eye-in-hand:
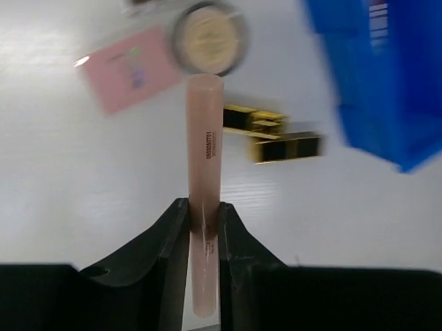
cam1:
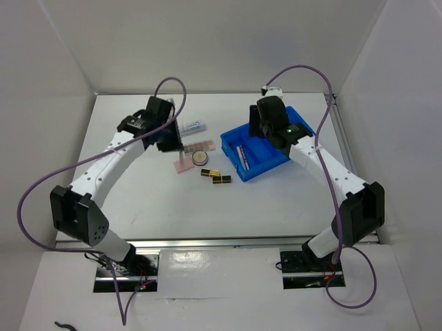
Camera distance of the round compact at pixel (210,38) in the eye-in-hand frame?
I'd say 28.6 cm.
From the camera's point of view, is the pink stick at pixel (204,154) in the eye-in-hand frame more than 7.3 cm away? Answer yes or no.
yes
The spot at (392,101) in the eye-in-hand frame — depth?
29.5 cm from the camera.
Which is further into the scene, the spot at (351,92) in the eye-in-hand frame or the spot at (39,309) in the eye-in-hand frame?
The spot at (351,92) in the eye-in-hand frame lies farther out.
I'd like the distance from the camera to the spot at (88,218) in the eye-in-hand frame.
The depth is 32.4 cm.
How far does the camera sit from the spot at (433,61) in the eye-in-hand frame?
Depth: 33.9 cm.
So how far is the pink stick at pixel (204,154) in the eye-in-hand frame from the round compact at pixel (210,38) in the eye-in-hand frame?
That's roughly 19.2 cm.
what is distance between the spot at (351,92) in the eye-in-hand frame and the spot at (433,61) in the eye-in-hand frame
Around 9.1 cm.
